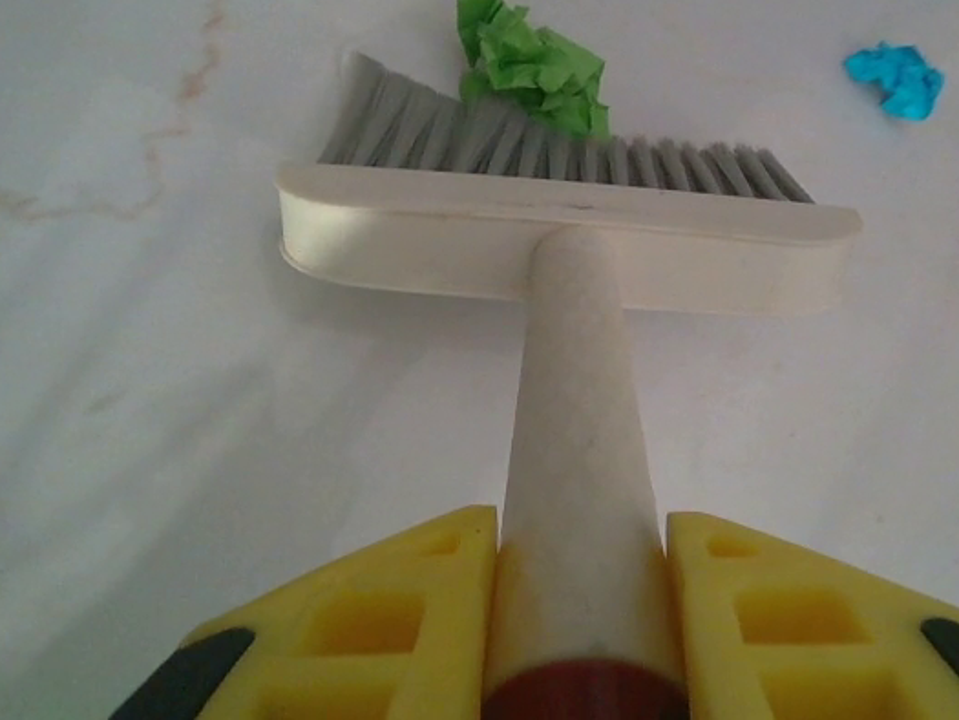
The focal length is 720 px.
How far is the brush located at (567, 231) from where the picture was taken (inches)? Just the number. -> 6.8
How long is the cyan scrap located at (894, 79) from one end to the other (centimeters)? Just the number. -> 4.3
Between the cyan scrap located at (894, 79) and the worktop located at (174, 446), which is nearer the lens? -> worktop
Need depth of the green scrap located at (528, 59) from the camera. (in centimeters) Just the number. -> 24.0
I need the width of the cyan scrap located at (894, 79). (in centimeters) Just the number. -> 2.8
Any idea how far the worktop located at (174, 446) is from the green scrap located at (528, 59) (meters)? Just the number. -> 0.160
